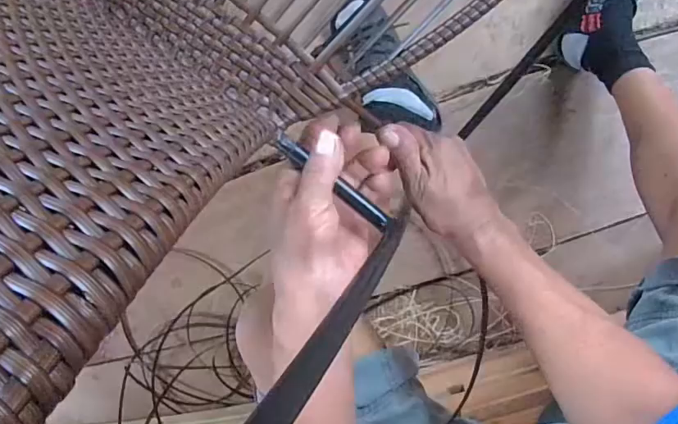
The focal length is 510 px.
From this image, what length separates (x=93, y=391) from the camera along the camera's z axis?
102.7 cm

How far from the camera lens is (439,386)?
67.3 cm

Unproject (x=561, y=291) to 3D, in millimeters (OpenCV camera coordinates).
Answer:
(166, 55, 344)

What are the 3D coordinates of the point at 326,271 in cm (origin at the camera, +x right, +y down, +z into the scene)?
(-0.8, 3.8, 32.6)

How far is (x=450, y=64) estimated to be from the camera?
73.8 cm

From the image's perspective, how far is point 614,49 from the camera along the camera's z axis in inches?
23.37

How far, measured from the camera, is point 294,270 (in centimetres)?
31.9

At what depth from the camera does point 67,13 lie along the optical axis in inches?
11.40

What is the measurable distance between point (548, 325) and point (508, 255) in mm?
62

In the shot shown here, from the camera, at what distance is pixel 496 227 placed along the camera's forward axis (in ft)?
1.259

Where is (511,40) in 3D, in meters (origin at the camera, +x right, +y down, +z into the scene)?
(0.268, -0.263, 0.709)

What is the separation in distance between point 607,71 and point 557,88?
9.9cm

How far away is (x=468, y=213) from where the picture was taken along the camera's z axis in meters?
0.381

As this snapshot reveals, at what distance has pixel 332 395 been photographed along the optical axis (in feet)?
1.079
